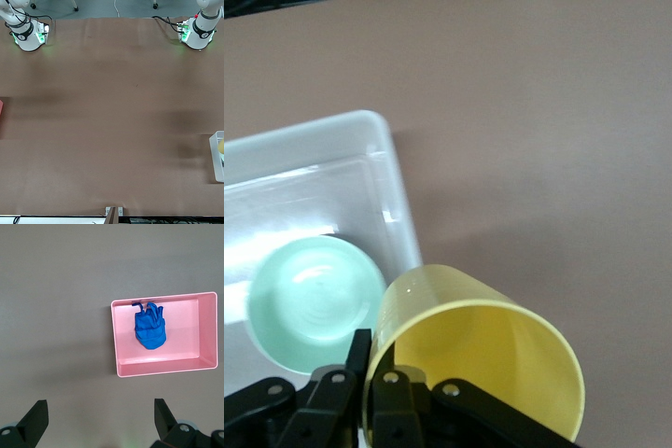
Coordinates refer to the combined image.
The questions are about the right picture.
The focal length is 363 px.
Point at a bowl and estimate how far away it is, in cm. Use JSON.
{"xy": [314, 297], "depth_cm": 35.3}
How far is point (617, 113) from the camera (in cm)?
37.5
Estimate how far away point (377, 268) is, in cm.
35.8
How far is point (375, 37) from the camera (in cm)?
35.7
